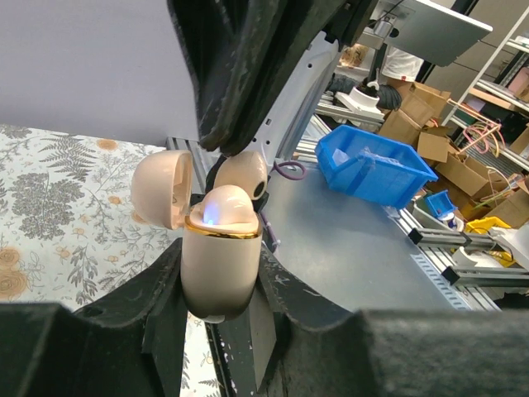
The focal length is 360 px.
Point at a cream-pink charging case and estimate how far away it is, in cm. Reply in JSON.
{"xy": [220, 252], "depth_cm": 9.0}
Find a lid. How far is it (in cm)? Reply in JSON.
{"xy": [161, 181], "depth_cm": 10.0}
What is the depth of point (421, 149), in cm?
299.7
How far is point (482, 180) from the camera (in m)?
3.05
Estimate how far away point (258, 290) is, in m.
0.10
